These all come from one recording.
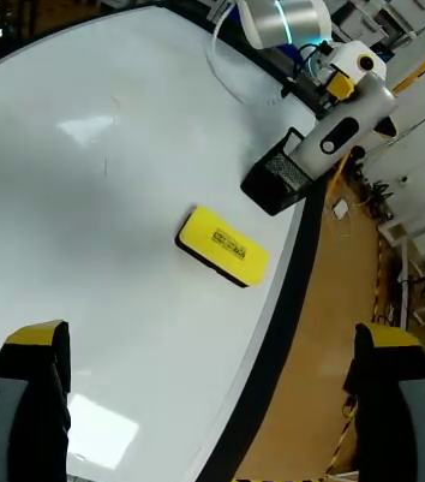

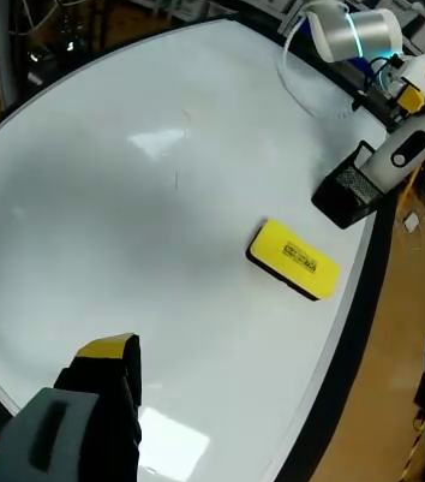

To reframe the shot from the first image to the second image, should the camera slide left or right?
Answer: left
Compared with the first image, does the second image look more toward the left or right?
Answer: left
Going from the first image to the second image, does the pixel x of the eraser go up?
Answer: yes
